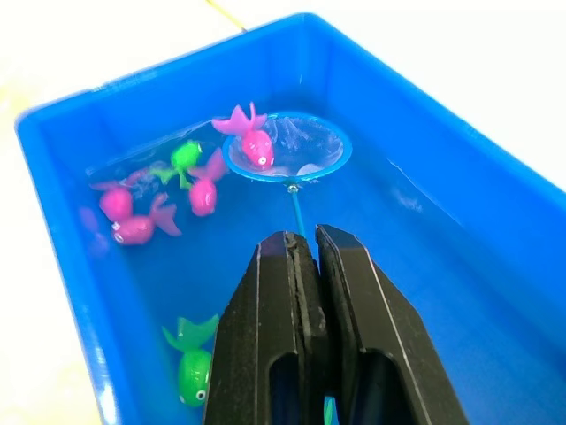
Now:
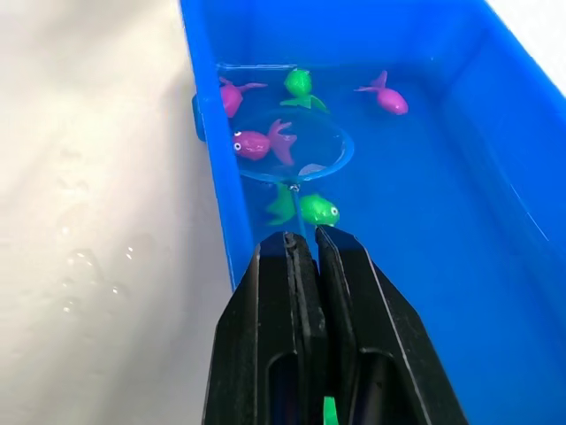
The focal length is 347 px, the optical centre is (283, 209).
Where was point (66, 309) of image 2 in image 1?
out of view
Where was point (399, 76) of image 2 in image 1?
[291, 100]
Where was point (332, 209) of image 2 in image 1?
hidden
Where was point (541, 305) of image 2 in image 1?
[492, 272]
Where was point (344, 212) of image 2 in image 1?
hidden
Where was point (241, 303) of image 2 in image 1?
on the gripper
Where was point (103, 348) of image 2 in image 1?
out of view
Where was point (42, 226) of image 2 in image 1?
out of view
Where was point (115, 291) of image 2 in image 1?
out of view
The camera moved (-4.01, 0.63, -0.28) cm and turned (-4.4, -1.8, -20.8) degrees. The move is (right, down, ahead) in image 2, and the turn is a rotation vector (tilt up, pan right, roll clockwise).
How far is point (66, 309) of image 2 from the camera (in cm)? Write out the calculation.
Same point in image 1: out of view, so can't triangulate
Estimated depth: about 16.9 cm
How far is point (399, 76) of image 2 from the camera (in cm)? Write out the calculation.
Same point in image 1: (291, 100)
Lens distortion: small
Without the rotation = (291, 100) rotated by (4.4, 1.8, 20.8) degrees = (346, 82)
Disparity in x = 346 - 399 = -53 px
Pixels from centre = 346 - 283 = 63 px
Depth = (focal length * move right - pixels from centre * move ahead) / disparity = (347 * (-4.01) - 63 * (-0.28)) / (-53) = (-1391.47 - (-17.64)) / (-53) = -1373.83 / (-53) = 25.9 cm
